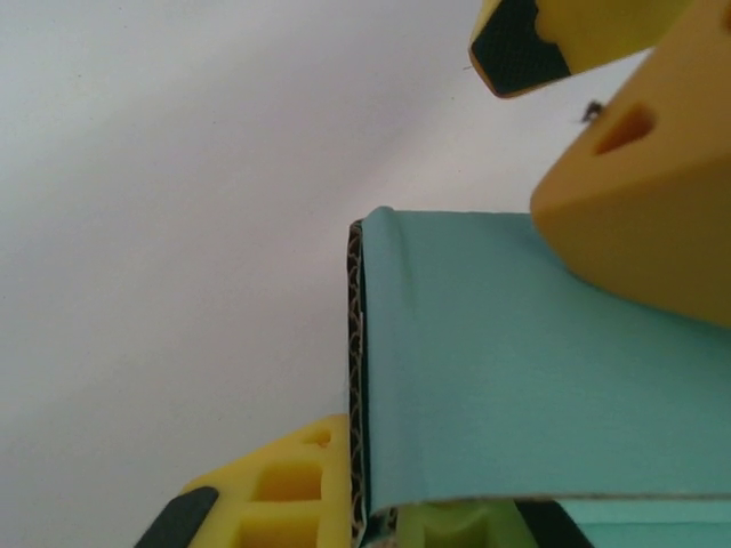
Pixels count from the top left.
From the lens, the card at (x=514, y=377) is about 6.7 cm away.
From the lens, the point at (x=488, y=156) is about 20.1 cm away.
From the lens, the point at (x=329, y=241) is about 17.4 cm away.
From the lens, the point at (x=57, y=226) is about 16.5 cm away.
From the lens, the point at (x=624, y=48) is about 10.2 cm away.
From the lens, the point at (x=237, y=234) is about 17.1 cm away.
